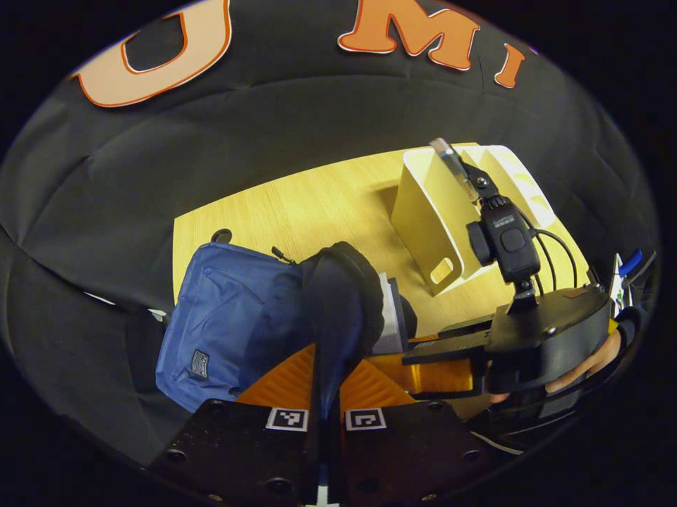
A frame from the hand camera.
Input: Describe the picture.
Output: A fisheye view shows a gripper holding something dark by a blue bag on a wooden table, with a pale organizer and another camera-mounted gripper to the right and large orange letters on a black backdrop behind.
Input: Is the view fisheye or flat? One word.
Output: Fisheye
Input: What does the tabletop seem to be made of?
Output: The tabletop seems to be made of light-coloured wood.
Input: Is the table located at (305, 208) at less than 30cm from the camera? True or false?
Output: false
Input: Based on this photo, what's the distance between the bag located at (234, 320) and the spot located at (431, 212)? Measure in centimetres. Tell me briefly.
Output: Roughly 33.0cm in a straight line.
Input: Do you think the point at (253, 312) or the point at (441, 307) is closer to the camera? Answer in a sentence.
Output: The point at (253, 312) sits closer.
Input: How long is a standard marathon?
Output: A standard marathon is about 42.2 kilometres long.
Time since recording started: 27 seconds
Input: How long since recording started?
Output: It has been 27 seconds since recording started.
